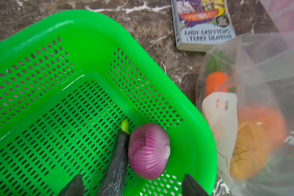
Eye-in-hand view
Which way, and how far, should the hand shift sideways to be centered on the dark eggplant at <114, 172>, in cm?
About 2.2 centimetres to the left.
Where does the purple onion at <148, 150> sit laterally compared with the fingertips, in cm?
It's 2.4 centimetres to the right.
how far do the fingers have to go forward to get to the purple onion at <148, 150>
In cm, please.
Something like 7.3 centimetres.
